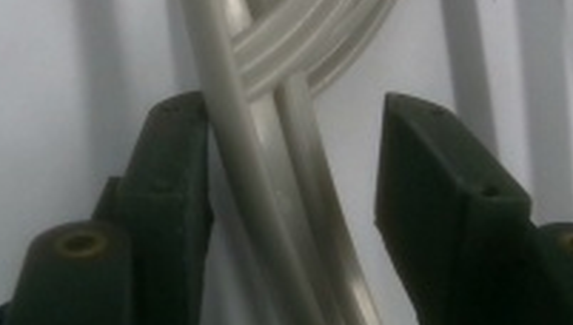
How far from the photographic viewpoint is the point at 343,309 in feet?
0.341

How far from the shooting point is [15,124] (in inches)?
4.48

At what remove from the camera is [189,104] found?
95 millimetres

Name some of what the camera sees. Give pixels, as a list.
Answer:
- thin hanger bars (277, 172)

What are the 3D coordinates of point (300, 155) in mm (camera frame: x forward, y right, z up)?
(99, 2, 1)

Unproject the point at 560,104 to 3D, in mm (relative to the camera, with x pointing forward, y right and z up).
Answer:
(168, 72, 16)

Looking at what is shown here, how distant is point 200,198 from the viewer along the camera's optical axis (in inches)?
3.34

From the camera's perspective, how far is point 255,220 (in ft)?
0.315

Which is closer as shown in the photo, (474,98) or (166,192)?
(166,192)

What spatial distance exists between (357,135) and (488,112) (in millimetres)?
38

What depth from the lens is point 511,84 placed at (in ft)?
0.531

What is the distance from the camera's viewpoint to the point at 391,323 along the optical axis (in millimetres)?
136

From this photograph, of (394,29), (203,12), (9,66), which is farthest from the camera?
(394,29)

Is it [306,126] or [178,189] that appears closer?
[178,189]

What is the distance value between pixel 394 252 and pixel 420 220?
10 mm

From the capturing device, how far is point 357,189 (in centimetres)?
14.0

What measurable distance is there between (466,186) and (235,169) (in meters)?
0.035
